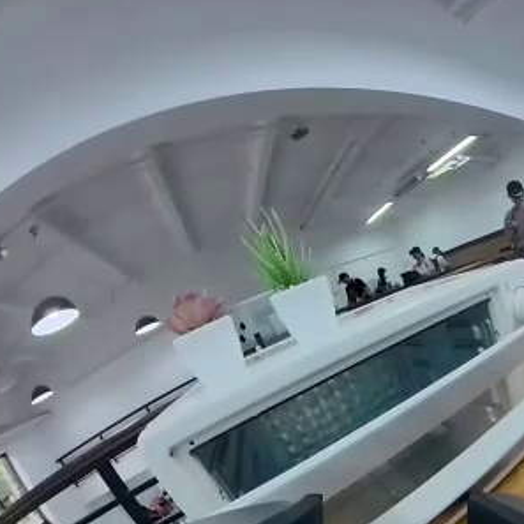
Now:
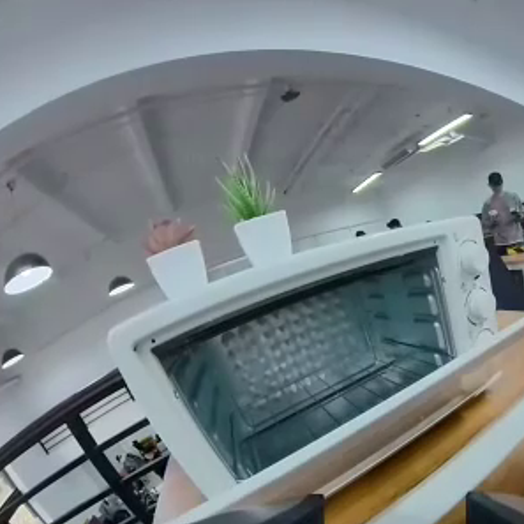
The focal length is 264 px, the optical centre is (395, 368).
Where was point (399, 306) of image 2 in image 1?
[444, 356]
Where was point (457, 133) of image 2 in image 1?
[464, 155]
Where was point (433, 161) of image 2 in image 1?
[442, 185]
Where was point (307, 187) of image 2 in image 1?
[323, 221]
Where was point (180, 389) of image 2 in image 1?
[224, 481]
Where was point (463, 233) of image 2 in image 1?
[513, 281]
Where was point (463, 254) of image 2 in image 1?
[516, 304]
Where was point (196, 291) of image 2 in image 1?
[236, 384]
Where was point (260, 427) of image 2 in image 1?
hidden
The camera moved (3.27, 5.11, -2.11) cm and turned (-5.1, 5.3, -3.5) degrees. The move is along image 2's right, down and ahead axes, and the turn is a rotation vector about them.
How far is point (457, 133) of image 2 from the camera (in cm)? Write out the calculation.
Match in image 1: (464, 155)
Lens distortion: too large to triangulate
Estimated depth ≈ 380.7 cm
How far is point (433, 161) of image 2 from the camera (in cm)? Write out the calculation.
Match in image 1: (442, 185)
Lens distortion: too large to triangulate
Estimated depth ≈ 451.2 cm
